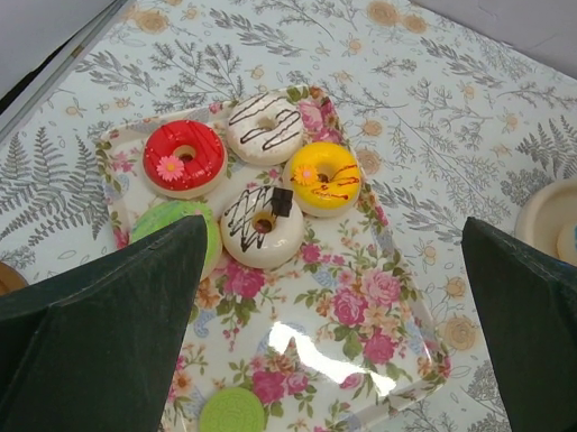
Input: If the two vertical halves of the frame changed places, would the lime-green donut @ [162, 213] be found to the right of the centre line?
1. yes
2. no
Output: 1
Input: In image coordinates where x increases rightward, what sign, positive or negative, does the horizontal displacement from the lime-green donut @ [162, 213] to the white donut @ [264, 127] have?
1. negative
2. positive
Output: 2
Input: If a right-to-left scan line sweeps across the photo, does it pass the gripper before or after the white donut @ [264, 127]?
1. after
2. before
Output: 2
